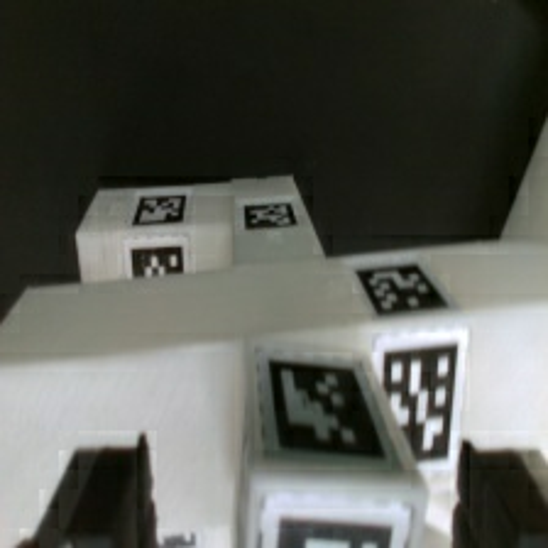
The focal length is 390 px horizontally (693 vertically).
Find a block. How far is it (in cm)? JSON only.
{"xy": [326, 461], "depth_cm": 6.8}
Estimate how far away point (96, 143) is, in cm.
17.5
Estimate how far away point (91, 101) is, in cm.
17.2
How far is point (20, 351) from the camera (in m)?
0.092
